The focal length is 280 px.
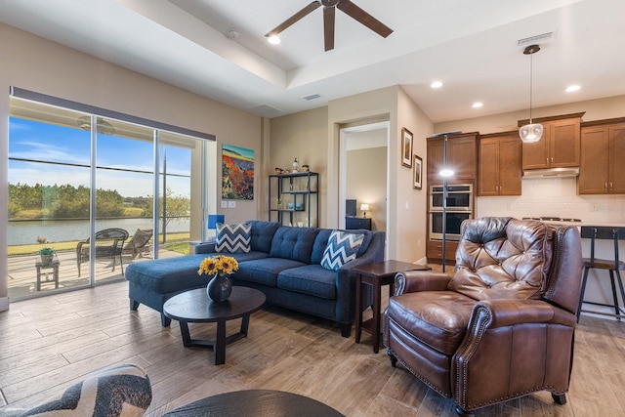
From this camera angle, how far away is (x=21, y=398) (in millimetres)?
1635

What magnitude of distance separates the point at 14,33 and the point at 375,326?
15.4ft

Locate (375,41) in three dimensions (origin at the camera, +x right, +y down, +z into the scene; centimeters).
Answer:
(79, -210, 356)

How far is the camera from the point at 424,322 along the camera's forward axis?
5.39ft

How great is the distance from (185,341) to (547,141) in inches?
235

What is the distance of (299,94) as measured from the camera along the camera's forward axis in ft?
15.4

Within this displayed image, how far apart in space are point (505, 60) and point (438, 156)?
2308 mm

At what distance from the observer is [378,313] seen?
223 cm

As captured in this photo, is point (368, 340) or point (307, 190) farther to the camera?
point (307, 190)

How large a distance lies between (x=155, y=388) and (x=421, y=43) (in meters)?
3.98

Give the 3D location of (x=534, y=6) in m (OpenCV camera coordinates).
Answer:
(2.04, -1.85, 2.60)

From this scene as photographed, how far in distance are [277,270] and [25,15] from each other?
140 inches

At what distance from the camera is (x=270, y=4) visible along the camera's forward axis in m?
2.95

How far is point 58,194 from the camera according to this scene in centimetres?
368

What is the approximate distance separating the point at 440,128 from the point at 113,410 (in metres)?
6.75

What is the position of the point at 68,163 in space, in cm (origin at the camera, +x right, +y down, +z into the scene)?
(-319, -59, 372)

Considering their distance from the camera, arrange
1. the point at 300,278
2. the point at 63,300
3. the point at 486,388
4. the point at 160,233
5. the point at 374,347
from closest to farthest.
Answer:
the point at 486,388, the point at 374,347, the point at 300,278, the point at 63,300, the point at 160,233

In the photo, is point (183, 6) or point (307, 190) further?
point (307, 190)

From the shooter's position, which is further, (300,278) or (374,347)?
(300,278)

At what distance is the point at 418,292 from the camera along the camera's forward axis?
2.06 metres

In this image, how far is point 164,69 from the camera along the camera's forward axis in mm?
3865

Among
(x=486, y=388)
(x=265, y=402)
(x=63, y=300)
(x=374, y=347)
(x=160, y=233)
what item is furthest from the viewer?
(x=160, y=233)

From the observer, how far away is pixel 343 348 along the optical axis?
2277mm
